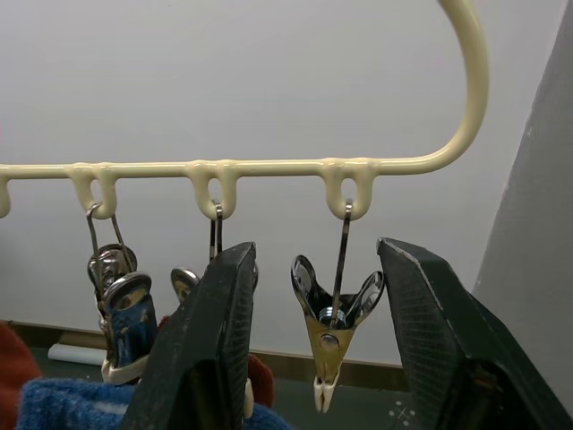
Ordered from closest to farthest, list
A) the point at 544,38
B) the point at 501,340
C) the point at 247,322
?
the point at 501,340, the point at 247,322, the point at 544,38

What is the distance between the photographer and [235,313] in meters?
0.07

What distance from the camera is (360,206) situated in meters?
0.12

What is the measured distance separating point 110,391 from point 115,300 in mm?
34

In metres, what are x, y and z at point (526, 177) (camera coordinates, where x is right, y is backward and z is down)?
(0.468, -0.674, -0.068)

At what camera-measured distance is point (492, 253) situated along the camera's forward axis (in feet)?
2.51

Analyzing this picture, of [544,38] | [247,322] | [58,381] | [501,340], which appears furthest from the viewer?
[544,38]

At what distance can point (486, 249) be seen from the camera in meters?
0.79

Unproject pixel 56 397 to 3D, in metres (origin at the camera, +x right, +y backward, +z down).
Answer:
(-0.081, -0.122, 0.065)

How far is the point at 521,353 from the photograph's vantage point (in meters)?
0.06

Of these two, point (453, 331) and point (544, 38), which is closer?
point (453, 331)

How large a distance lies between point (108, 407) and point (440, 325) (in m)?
0.12

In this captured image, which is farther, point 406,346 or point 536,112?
point 536,112

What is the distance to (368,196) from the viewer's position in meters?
0.13

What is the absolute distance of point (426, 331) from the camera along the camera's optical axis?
72 mm

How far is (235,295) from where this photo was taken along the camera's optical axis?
0.07m

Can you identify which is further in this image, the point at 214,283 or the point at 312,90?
the point at 312,90

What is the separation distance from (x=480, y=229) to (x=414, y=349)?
802mm

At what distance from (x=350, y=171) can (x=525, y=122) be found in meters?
0.73

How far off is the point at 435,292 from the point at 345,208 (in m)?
0.06

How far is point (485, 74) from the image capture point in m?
0.11

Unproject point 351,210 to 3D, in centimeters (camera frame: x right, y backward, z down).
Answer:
(2.4, -12.8, -0.1)

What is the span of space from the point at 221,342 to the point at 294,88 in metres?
0.68
